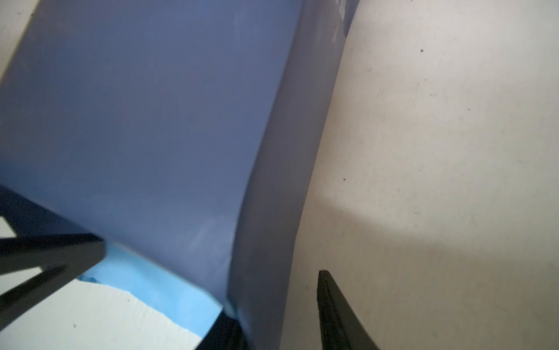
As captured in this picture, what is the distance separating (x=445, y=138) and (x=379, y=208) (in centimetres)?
4.9

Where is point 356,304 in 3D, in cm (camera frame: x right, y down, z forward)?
(3.6, 6.4, 10.0)

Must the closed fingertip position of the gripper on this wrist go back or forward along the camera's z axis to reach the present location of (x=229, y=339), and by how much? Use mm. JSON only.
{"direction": "back", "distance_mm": 34}

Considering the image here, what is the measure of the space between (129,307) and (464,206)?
20.6 cm

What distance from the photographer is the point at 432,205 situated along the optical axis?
0.101 metres

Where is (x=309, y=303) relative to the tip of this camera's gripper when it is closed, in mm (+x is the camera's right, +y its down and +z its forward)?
(14, 17, 11)

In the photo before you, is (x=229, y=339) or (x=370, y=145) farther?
(x=370, y=145)

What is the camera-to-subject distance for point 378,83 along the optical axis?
0.392 feet

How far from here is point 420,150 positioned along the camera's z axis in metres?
0.107

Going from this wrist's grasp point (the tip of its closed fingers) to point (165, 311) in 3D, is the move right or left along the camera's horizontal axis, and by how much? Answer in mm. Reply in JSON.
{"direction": "left", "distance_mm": 74}

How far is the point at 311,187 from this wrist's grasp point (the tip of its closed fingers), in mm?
50

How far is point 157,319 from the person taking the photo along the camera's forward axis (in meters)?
0.122

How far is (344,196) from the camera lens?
0.112m

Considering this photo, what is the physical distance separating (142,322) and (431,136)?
0.203 m

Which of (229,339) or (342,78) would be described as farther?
(342,78)

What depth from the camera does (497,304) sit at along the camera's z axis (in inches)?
3.44

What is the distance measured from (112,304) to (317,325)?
13.7cm

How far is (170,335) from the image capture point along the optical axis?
11.8 cm

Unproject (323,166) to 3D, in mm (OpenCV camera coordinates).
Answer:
(23, -2, 118)

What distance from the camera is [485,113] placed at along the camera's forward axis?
0.103 meters

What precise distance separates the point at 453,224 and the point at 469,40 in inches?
3.91

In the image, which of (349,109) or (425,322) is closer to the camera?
(425,322)

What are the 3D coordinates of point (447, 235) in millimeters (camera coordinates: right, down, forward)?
(80, 30, 97)

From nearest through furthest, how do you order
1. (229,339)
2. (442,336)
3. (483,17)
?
(229,339)
(442,336)
(483,17)

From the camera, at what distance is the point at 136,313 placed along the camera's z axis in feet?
0.414

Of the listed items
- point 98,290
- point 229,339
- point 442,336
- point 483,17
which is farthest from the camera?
point 98,290
